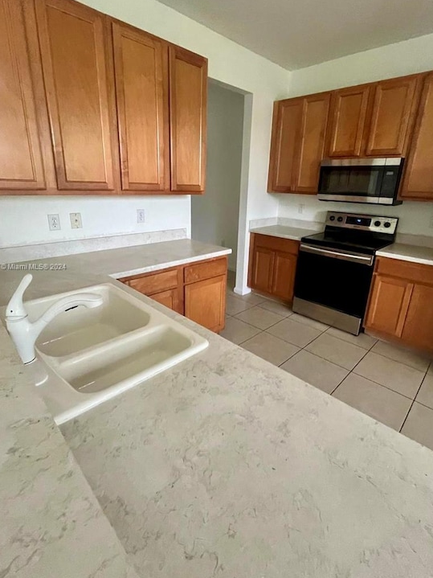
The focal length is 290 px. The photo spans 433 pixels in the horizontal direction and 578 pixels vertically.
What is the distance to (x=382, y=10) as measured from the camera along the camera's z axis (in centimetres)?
200

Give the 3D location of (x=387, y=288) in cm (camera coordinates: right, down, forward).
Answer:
(153, -2, 254)

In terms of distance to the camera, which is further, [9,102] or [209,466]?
[9,102]

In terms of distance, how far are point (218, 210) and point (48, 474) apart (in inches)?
168

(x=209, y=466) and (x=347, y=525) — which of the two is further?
(x=209, y=466)

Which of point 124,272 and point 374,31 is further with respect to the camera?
point 374,31

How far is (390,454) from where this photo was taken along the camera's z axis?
0.61m

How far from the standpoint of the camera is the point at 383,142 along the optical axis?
249 cm

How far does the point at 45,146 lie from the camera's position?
58.4 inches

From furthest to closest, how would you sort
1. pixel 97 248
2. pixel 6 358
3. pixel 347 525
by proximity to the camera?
pixel 97 248 → pixel 6 358 → pixel 347 525

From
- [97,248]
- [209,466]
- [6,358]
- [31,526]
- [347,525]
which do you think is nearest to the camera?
[31,526]

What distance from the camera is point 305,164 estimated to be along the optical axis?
3044 millimetres

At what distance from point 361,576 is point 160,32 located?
9.77ft

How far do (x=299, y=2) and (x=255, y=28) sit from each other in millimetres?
499

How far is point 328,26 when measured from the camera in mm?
2249

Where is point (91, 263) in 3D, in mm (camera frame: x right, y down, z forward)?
(-811, -175, 1851)

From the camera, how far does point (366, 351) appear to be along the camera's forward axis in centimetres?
259

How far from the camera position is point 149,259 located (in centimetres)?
198

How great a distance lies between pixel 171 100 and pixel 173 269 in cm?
118

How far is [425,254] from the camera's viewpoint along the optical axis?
2.39 metres

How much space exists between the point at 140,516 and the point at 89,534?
0.39 ft

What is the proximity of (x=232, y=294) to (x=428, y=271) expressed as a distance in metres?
2.10

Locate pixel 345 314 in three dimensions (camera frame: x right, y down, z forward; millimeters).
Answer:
(1268, 238, 2820)
